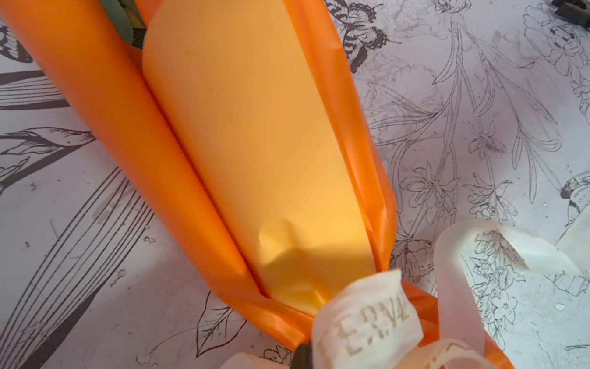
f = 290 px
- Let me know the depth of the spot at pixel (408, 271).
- about 191 millimeters
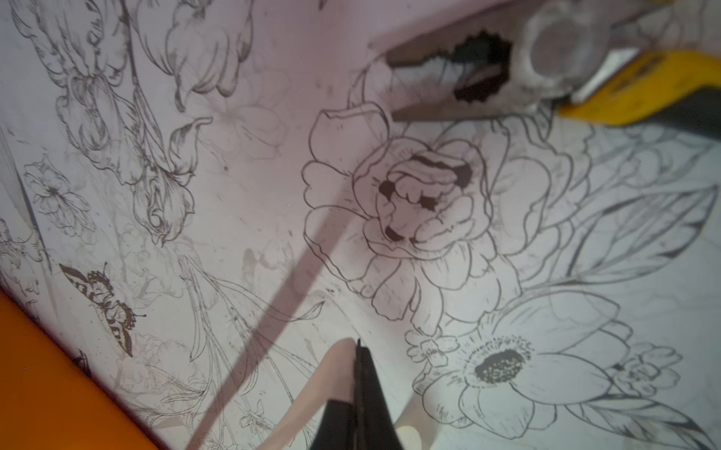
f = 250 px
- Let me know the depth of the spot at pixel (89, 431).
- about 223 millimeters
